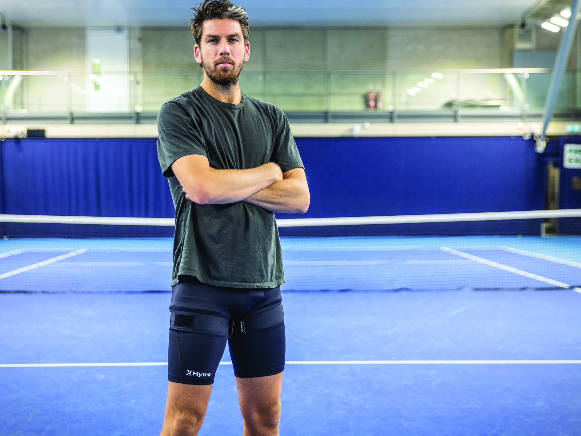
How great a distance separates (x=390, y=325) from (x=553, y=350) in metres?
1.43

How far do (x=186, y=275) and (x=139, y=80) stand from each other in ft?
44.5

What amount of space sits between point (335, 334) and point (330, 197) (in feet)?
31.0

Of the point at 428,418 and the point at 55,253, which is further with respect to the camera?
the point at 55,253

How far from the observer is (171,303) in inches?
63.8

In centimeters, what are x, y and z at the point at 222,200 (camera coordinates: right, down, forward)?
(-20, -5, 160)

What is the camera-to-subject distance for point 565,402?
11.2ft

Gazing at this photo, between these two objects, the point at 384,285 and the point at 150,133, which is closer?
the point at 384,285

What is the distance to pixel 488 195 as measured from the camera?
568 inches

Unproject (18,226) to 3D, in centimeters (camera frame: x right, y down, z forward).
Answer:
(-702, 22, 1391)

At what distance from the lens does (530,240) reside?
13584 millimetres

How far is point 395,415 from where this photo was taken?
3224 millimetres

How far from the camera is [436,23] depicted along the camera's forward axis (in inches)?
668

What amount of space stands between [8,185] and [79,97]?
2927mm

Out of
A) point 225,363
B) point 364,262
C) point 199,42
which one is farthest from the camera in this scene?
point 364,262

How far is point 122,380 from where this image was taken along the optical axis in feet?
12.3

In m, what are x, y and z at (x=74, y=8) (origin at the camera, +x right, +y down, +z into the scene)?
(-6.26, -6.08, 15.48)

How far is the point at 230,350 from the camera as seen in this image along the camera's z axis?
1.74 metres

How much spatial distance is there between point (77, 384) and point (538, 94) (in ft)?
46.0

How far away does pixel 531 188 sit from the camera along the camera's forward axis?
47.2 feet

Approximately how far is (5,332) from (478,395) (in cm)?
408

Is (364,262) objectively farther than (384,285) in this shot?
Yes

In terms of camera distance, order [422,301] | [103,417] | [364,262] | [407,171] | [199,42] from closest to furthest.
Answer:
[199,42]
[103,417]
[422,301]
[364,262]
[407,171]
